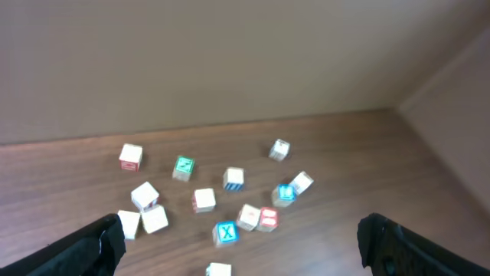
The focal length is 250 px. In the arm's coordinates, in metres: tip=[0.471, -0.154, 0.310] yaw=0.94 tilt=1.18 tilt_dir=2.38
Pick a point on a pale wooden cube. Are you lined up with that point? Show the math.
Pale wooden cube: at (154, 215)
Where the gripper would land if lowered straight down: below the picture
Gap right in the picture ≈ -0.047 m
Gap up in the picture ≈ 0.115 m
Picture right, in the arm's axes = (cos(yaw), sin(yaw)) = (cos(0.94), sin(0.94)) = (0.590, 0.808)
Picture up, in the arm's axes = (-sin(yaw), cos(yaw)) = (-0.808, 0.590)
Move = gap right · picture right + gap up · picture up = -0.047 · (0.590, 0.808) + 0.115 · (-0.808, 0.590) = (-0.121, 0.030) m
Goal = tip + move = (0.471, -0.154) + (-0.121, 0.030) = (0.350, -0.124) m
Distance to move = √((-0.121)² + 0.030²) = 0.125 m
Lined up (within 0.02 m)? 0.125 ≥ 0.02, so no
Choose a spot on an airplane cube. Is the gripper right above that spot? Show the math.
Airplane cube: at (132, 152)
Where the gripper would land if lowered straight down: below the picture
Gap right in the picture ≈ -0.108 m
Gap up in the picture ≈ 0.221 m
Picture right, in the arm's axes = (cos(yaw), sin(yaw)) = (cos(0.94), sin(0.94)) = (0.590, 0.808)
Picture up, in the arm's axes = (-sin(yaw), cos(yaw)) = (-0.808, 0.590)
Move = gap right · picture right + gap up · picture up = -0.108 · (0.590, 0.808) + 0.221 · (-0.808, 0.590) = (-0.242, 0.043) m
Goal = tip + move = (0.471, -0.154) + (-0.242, 0.043) = (0.229, -0.111) m
Distance to move = √((-0.242)² + 0.043²) = 0.246 m
Lined up (within 0.02 m)? 0.246 ≥ 0.02, so no
